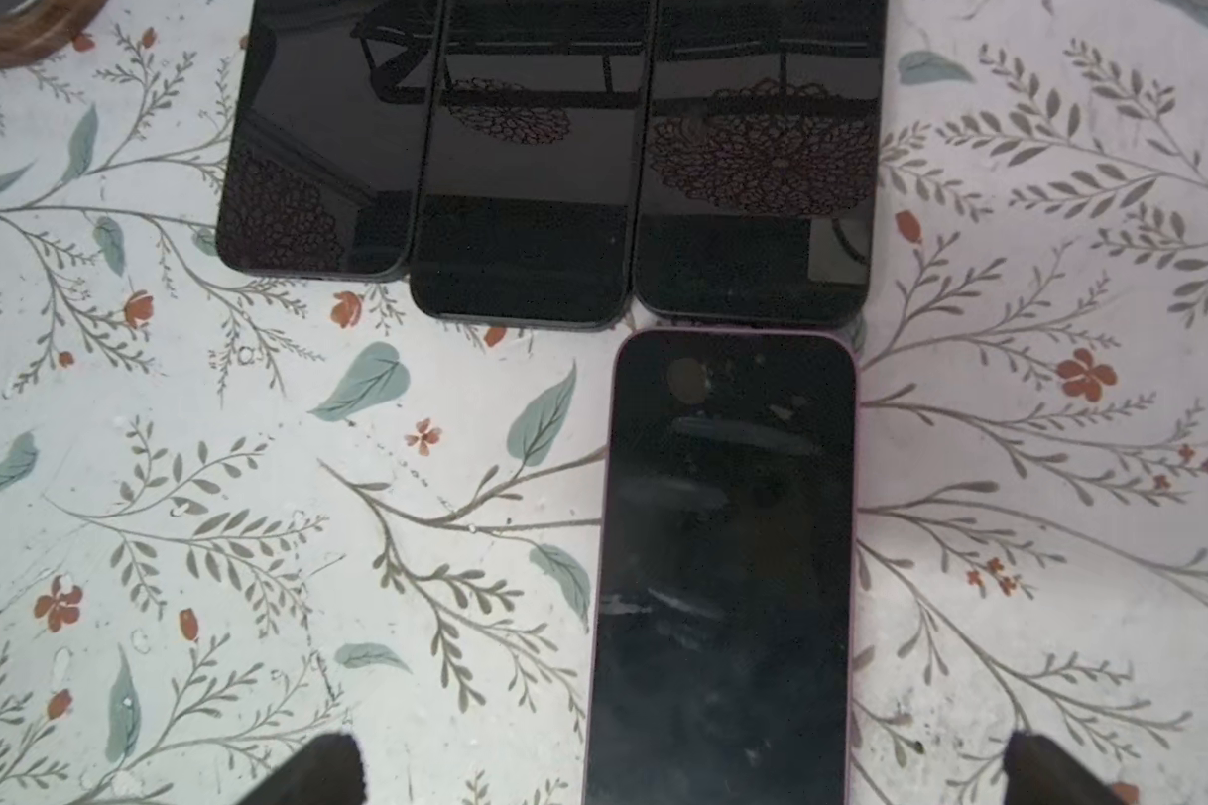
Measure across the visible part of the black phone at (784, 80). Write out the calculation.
True size ≈ 7.1 cm
Edge pixels: (652, 70), (882, 88)
Size in the image = √((882 − 652)² + (88 − 70)²) = 231 px
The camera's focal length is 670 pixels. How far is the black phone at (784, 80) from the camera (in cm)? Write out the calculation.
Depth = focal length × true size / size in the image = 670 × 7.1 / 231 = 20.6 cm
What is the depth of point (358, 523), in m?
0.209
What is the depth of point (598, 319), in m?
0.203
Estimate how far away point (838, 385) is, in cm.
18.7
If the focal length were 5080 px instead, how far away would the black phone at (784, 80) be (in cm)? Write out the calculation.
Depth = focal length × true size / size in the image = 5080 × 7.1 / 231 = 156.1 cm
